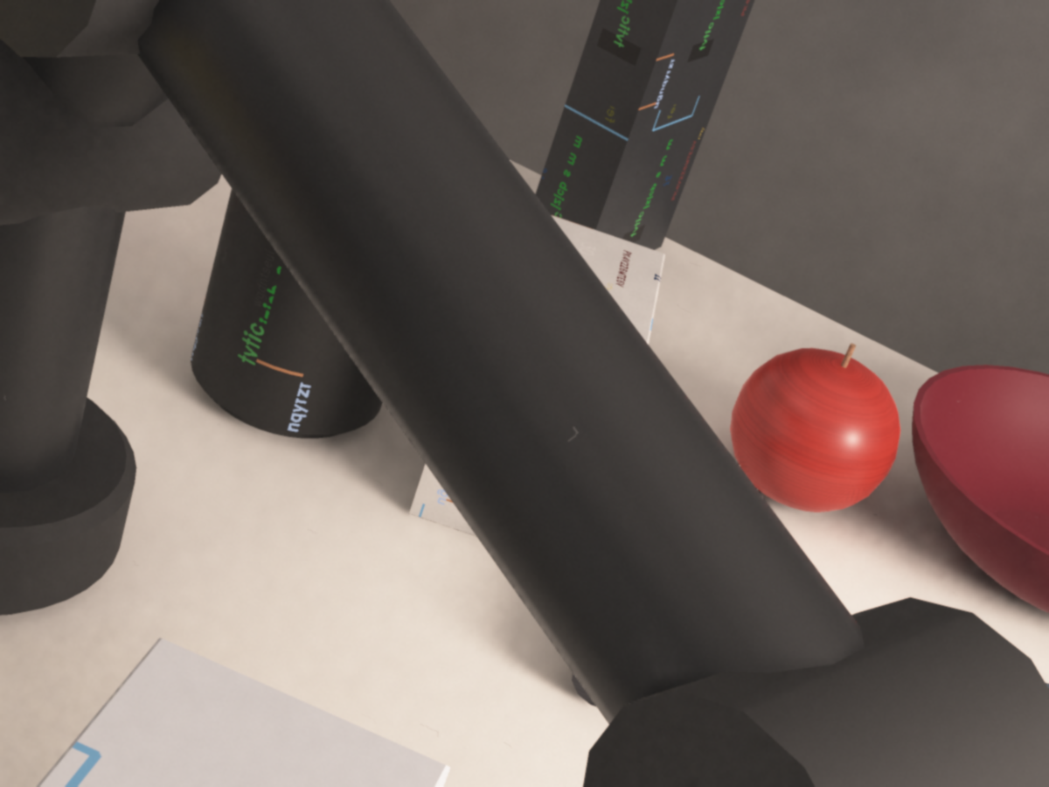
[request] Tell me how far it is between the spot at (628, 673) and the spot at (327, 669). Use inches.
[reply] approximately 8.8 inches
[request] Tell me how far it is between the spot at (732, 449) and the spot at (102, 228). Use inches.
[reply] approximately 13.5 inches
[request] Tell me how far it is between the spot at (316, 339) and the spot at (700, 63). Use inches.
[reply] approximately 11.0 inches
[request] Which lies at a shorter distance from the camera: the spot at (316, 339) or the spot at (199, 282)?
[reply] the spot at (316, 339)
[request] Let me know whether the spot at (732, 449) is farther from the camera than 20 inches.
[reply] yes
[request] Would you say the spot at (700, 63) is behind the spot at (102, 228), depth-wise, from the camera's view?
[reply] yes
